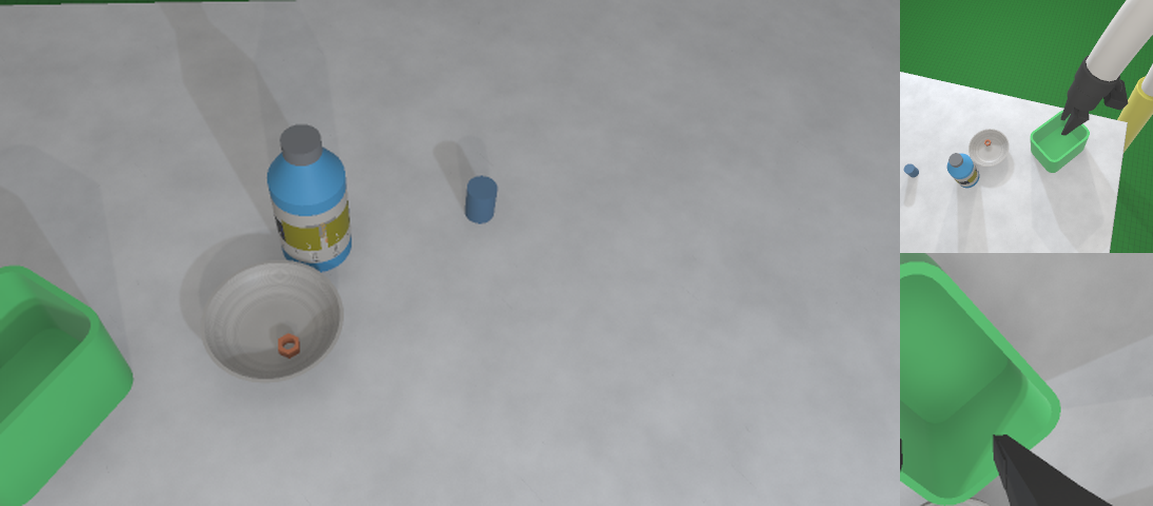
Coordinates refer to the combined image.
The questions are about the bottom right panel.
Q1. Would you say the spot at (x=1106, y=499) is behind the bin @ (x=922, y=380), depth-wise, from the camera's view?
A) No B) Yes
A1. B

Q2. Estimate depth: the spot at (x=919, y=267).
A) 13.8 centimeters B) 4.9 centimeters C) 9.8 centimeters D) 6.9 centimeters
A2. A

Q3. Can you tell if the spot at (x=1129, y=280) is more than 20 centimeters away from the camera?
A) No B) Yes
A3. B

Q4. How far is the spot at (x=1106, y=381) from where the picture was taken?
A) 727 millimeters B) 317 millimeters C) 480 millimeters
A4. B

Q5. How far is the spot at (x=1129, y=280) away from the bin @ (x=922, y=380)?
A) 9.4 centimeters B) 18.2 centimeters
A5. B

